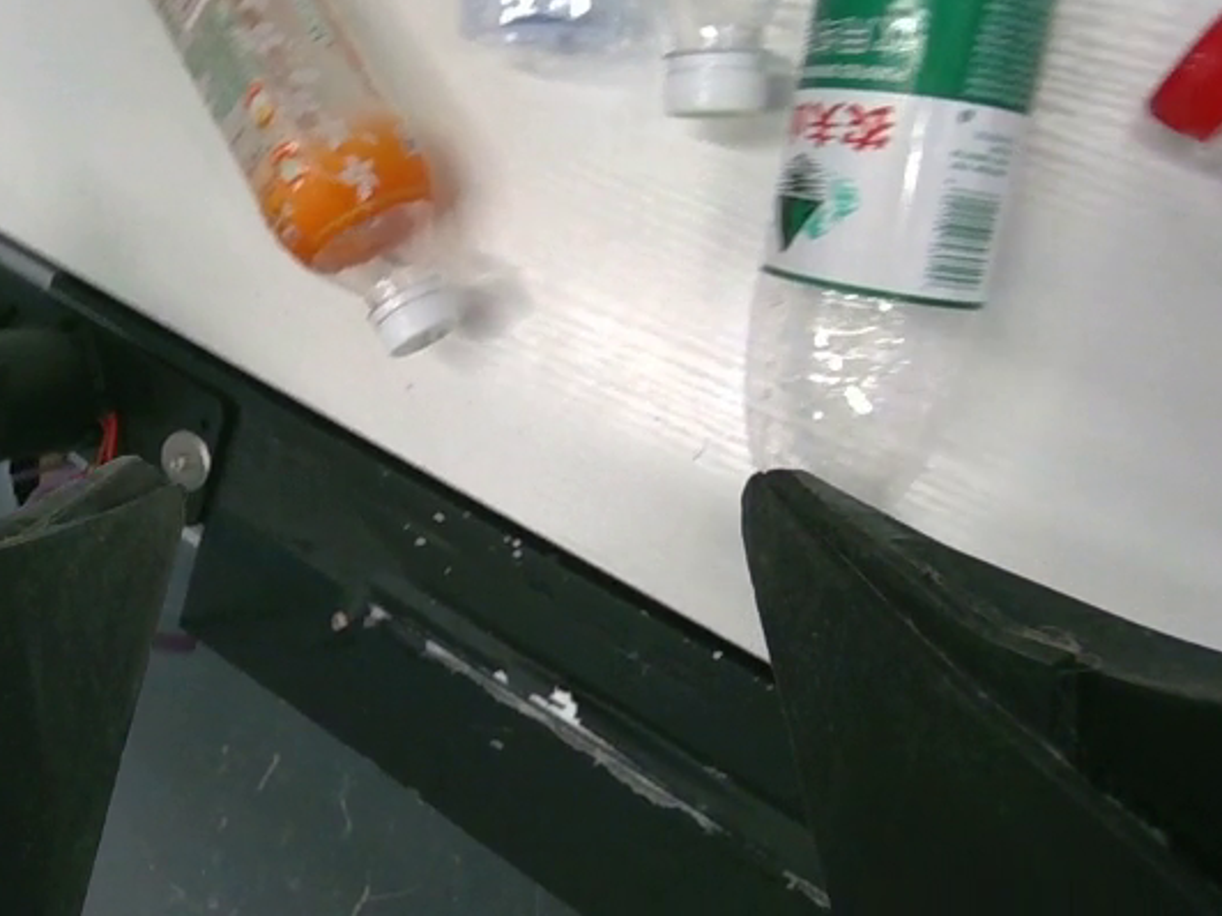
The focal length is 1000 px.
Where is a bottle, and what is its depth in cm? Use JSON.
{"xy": [321, 143], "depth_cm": 35.2}
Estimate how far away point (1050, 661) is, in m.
0.073
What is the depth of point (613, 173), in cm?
36.3
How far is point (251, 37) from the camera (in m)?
0.363
